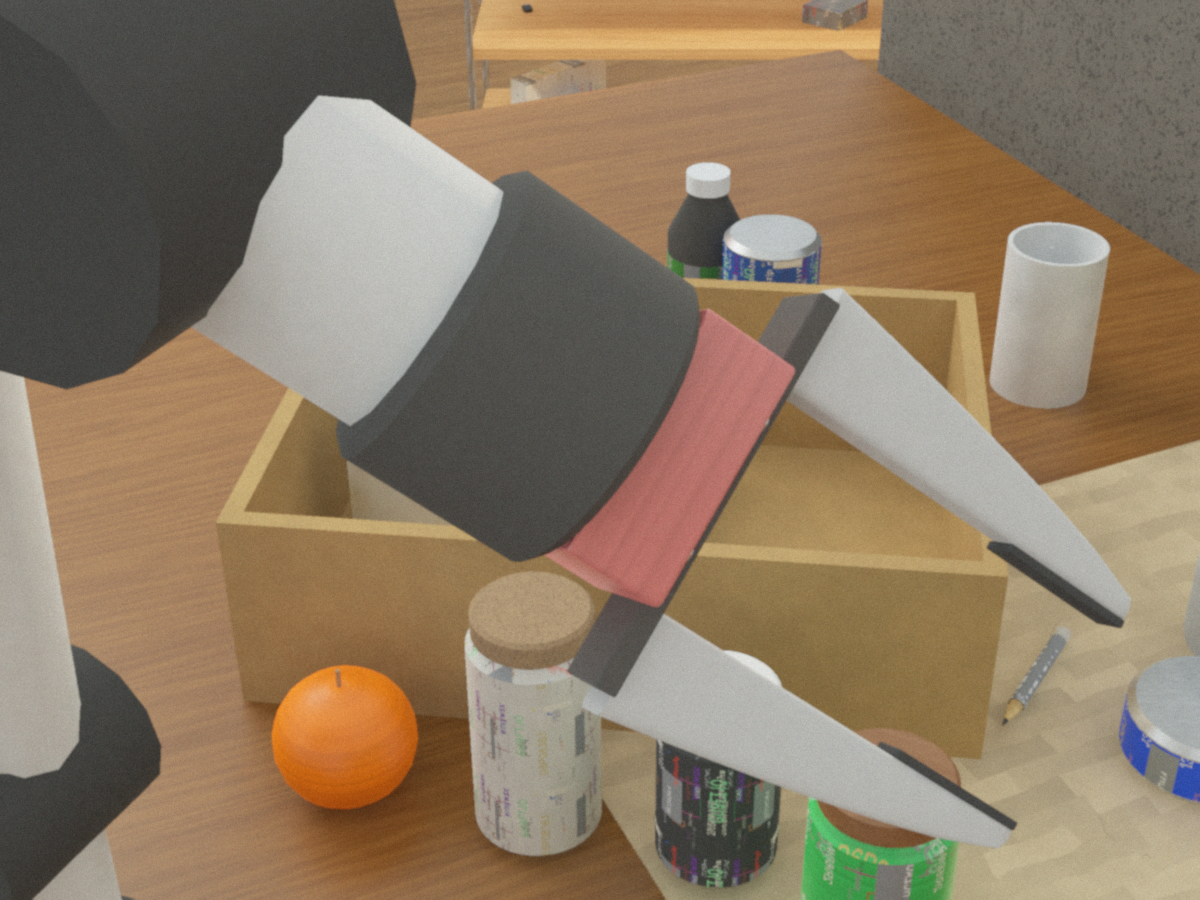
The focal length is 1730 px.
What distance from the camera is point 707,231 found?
1188 mm

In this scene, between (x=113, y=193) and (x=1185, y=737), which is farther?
(x=1185, y=737)

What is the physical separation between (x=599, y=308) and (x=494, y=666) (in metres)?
0.458

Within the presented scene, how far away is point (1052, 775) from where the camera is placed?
898 millimetres

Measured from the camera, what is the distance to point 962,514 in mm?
422

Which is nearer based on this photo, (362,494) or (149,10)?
(149,10)

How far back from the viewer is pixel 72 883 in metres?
0.689

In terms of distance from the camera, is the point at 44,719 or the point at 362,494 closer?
the point at 44,719

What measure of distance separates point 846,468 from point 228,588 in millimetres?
428

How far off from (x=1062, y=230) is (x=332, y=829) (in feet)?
2.165

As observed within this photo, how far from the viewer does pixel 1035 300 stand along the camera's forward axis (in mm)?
1165

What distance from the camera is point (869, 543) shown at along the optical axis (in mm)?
1066

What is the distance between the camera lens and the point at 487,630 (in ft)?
2.586

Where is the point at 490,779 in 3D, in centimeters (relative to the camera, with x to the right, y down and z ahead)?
(-5.3, 15.8, 82.9)

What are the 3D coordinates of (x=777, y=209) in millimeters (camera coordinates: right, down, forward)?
(152, -207, 1483)

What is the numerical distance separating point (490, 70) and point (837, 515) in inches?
119.44

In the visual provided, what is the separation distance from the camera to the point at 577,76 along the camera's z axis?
2.798 m
